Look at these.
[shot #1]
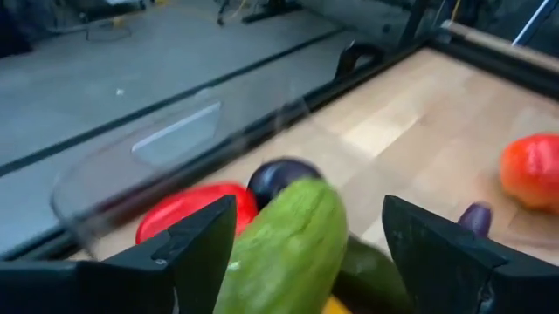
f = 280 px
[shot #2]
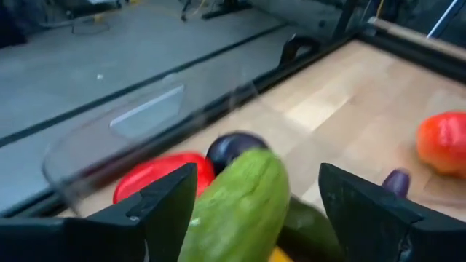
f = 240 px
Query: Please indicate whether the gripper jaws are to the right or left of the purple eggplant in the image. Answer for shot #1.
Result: Left
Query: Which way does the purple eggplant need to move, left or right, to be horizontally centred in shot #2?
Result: Left
